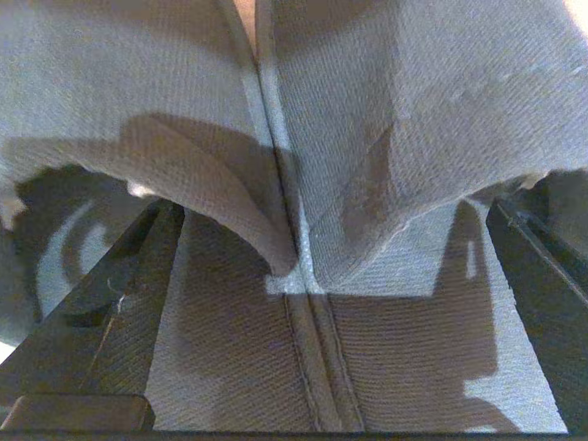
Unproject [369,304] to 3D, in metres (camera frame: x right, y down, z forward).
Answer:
(0.023, 0.026, 0.120)

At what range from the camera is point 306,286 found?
0.386 feet

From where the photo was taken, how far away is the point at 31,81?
91 mm

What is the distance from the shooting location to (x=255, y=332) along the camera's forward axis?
0.118 meters

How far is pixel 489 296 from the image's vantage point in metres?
0.121

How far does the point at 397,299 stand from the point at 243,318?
0.155ft

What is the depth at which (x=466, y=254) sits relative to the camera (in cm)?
12.5

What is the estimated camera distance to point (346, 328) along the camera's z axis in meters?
0.117

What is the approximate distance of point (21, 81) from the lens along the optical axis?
91 millimetres

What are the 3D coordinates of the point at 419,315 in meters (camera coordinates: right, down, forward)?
(0.038, 0.029, 0.119)

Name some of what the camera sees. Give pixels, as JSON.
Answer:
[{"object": "slippers", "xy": [405, 92]}]

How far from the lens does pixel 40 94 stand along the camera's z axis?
9.0 centimetres
